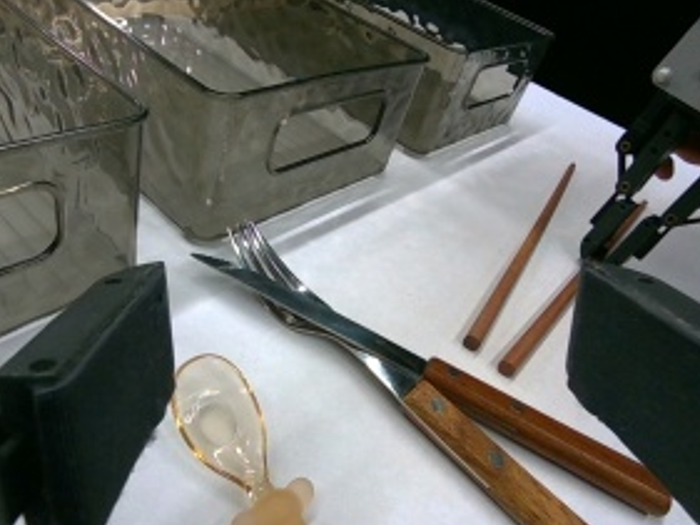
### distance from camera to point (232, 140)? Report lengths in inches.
8.6 inches

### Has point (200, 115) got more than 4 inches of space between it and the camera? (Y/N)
Y

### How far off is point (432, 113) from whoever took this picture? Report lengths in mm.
355 millimetres

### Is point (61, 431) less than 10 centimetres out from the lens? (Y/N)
Y

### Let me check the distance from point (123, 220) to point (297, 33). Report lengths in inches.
8.4 inches

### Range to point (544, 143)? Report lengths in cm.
45.9 centimetres

